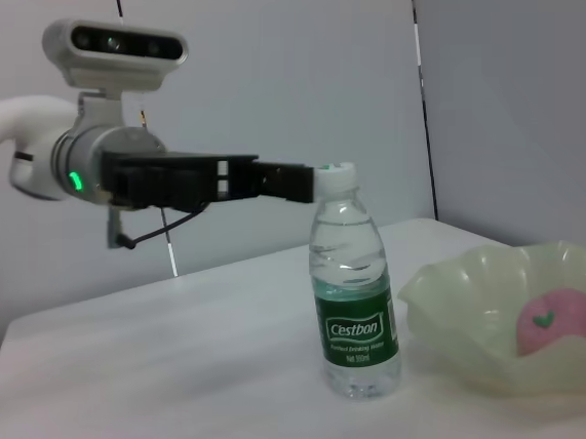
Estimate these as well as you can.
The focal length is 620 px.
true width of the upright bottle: 5.8 cm
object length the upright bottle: 17.9 cm
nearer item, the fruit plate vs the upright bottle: The upright bottle
